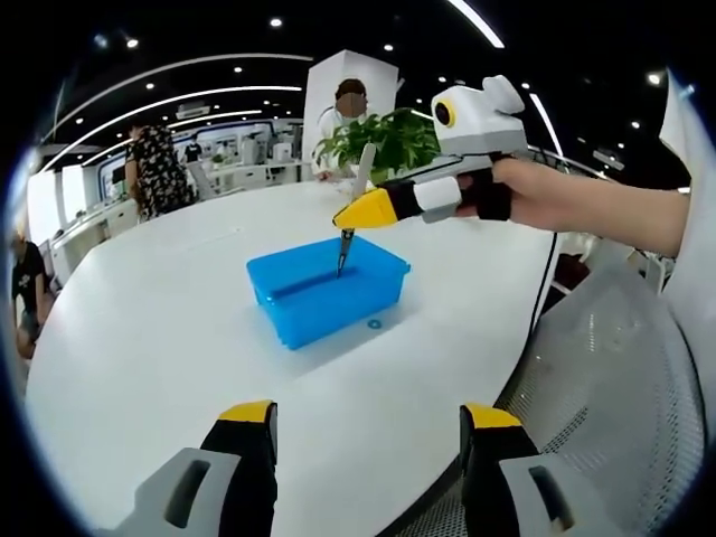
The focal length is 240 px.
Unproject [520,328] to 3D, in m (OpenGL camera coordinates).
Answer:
(0.210, -0.051, -0.281)

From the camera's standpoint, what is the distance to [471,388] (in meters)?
0.202

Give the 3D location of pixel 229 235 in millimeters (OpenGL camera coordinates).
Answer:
(-332, 132, -471)

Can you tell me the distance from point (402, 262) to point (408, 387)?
0.497ft

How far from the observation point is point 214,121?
3071 millimetres

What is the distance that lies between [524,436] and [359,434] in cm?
13.0

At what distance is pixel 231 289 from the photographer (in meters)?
0.301

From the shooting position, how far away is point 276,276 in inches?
11.44

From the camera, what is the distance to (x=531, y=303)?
33.5 cm

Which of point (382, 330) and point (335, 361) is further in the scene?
point (382, 330)

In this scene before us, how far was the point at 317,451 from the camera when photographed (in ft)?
0.476

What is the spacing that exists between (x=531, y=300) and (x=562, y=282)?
0.749 m

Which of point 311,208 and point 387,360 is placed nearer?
point 387,360

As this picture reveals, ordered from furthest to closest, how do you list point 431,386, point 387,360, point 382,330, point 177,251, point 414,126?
point 414,126, point 177,251, point 382,330, point 387,360, point 431,386

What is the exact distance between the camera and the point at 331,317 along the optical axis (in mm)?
238

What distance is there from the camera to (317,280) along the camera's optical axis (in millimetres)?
328
